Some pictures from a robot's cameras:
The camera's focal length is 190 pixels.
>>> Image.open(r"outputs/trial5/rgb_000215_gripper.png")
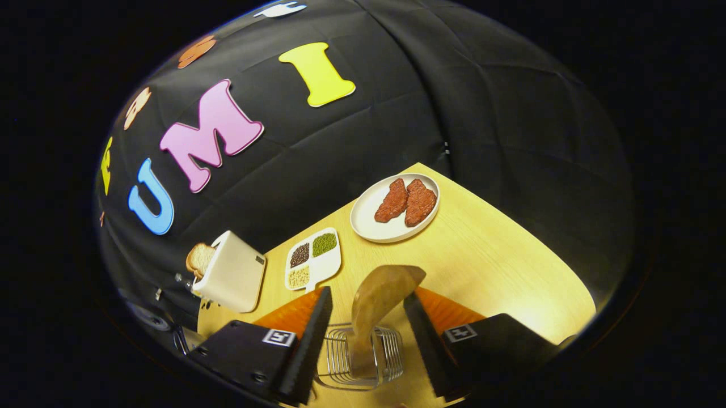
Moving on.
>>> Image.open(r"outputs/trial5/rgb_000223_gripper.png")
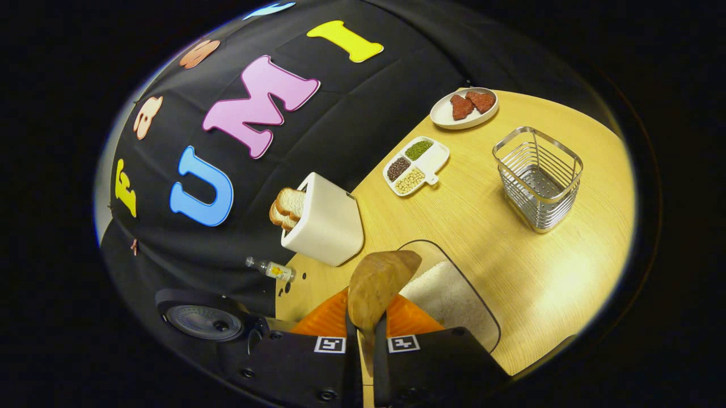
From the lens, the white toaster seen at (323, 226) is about 13.8 inches away.
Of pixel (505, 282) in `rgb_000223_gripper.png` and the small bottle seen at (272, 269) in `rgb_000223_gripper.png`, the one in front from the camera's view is pixel (505, 282) in `rgb_000223_gripper.png`.
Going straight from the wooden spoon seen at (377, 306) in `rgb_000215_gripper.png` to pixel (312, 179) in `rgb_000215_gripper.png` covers 21.5 inches.
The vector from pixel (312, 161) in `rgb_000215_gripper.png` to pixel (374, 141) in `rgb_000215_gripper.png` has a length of 8.9 inches.
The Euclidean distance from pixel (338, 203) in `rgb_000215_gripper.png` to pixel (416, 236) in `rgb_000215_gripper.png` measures 15.7 inches.
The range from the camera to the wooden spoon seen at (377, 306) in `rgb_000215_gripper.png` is 3.7 inches.
